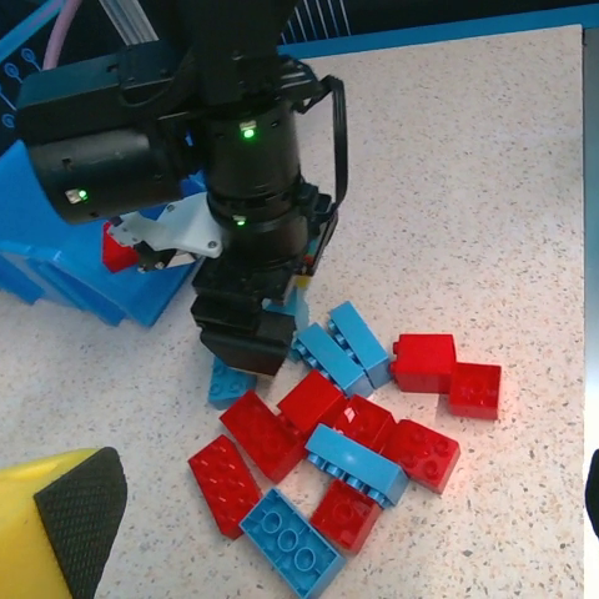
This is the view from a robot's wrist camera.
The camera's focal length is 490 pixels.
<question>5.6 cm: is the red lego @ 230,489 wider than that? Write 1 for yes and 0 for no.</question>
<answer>0</answer>
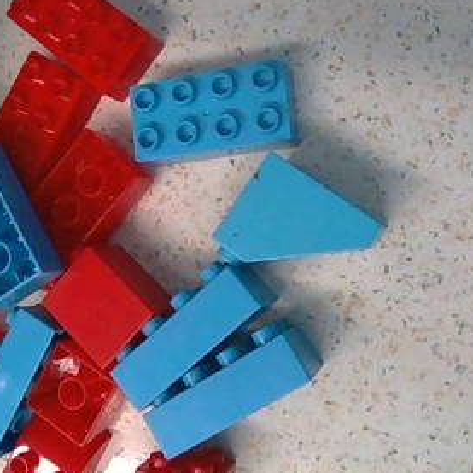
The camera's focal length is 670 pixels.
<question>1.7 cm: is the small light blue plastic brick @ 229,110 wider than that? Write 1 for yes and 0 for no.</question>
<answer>1</answer>
